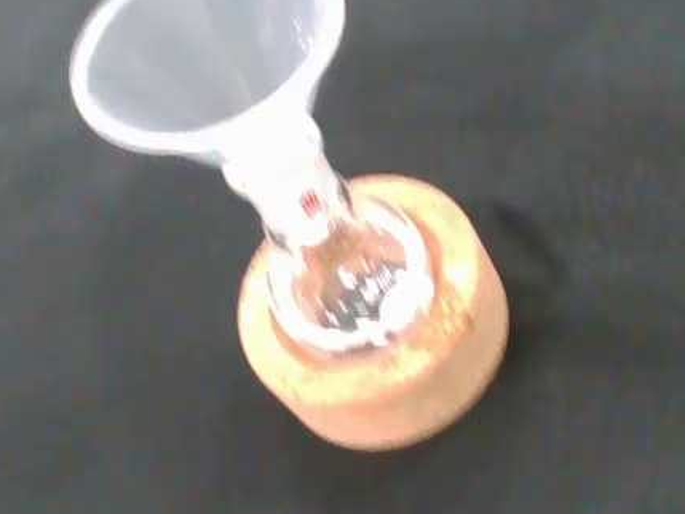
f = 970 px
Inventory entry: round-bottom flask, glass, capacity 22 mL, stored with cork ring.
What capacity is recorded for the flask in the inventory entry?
22 mL
Of the two, point [352, 155] and point [582, 380], which is closest to the camera?
The nearer one is point [582, 380].
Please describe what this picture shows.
A translucent funnel sits in the neck of a small glass flask, which rests in a round, tan, ring-shaped holder on a dark surface.
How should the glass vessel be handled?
Gently, to avoid breakage
For point [658, 281] and the funnel located at [213, 45], whose distance to the camera is larger?
Point [658, 281] is deeper.
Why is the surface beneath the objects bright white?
The surface is not white; it is dark grey or black.
